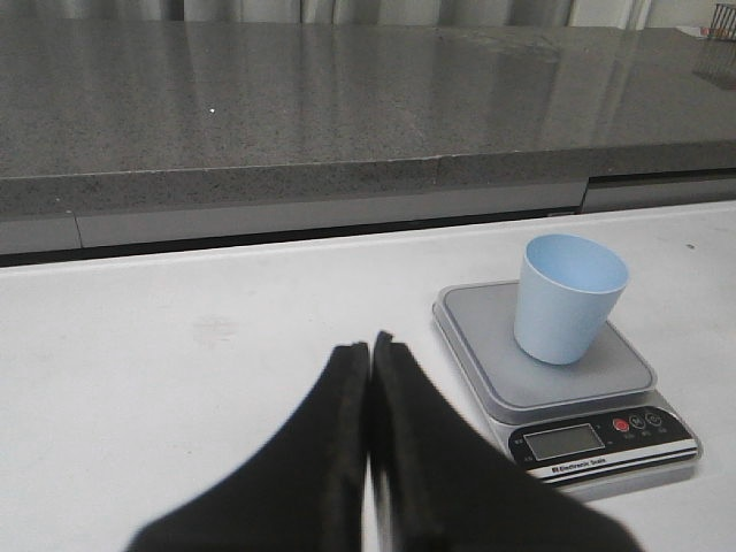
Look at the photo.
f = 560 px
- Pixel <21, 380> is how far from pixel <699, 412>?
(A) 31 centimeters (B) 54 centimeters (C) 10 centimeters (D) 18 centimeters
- B
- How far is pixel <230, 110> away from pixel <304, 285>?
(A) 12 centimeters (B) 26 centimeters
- B
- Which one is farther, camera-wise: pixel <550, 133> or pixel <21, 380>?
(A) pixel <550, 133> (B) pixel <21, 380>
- A
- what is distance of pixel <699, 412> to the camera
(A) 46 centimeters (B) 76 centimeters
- A
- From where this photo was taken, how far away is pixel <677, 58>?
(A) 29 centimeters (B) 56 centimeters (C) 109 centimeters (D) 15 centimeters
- C
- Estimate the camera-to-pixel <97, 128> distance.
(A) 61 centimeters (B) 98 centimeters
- A
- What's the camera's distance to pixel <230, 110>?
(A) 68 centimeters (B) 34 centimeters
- A
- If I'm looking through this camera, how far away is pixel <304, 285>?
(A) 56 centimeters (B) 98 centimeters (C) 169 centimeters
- A
